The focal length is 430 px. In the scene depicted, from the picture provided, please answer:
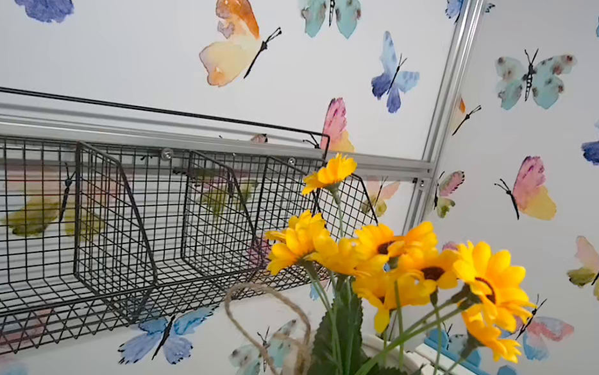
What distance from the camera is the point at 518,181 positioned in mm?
817

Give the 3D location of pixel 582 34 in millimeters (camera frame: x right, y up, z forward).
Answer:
(514, 257, 745)

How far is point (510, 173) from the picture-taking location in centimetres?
82.8

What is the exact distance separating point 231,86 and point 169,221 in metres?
0.173

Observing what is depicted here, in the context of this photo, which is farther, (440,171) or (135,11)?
(440,171)

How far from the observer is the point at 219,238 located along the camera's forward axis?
23.75 inches

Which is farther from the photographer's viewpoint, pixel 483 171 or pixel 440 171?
pixel 440 171

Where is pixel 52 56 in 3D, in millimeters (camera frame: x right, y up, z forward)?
(-215, 105, 440)

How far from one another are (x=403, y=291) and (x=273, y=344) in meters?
0.623

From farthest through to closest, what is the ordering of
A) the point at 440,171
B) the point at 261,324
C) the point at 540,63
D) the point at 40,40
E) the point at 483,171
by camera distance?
1. the point at 440,171
2. the point at 483,171
3. the point at 540,63
4. the point at 261,324
5. the point at 40,40

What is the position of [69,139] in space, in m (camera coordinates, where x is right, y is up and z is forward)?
(-0.205, 0.037, 0.440)

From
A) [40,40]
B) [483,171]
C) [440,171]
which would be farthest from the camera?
[440,171]

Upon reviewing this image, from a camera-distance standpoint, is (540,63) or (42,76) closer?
(42,76)

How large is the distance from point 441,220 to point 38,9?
0.774 metres

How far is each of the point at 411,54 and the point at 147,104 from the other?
1.647 ft

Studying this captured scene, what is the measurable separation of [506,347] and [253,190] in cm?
47.7

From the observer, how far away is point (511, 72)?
832 millimetres

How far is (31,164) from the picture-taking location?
439 millimetres

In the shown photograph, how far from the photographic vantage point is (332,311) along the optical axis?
8.47 inches

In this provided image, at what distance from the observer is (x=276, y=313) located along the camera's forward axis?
74.7cm

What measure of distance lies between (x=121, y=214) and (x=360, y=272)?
37.7cm

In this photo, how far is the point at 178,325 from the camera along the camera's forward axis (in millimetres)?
611

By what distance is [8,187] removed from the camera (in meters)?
0.435
